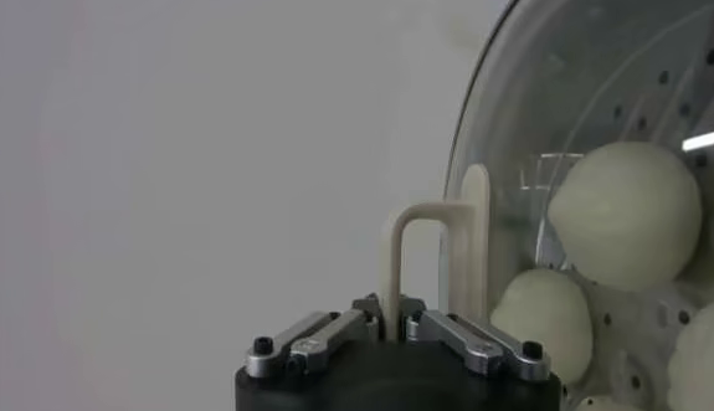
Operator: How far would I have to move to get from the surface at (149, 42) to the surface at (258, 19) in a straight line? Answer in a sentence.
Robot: The surface at (149, 42) and the surface at (258, 19) are 14.3 cm apart.
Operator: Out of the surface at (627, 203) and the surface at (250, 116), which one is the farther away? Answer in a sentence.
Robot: Of the surface at (627, 203) and the surface at (250, 116), the one with the larger depth is the surface at (250, 116).
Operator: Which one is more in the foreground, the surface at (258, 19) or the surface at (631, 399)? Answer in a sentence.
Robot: Of the surface at (631, 399) and the surface at (258, 19), the one nearer the lens is the surface at (631, 399).
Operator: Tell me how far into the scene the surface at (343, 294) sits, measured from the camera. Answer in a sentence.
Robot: From the viewpoint of this photo, the surface at (343, 294) is 50.6 cm away.
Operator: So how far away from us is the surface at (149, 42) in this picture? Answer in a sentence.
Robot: The distance between the lens and the surface at (149, 42) is 53.0 cm.
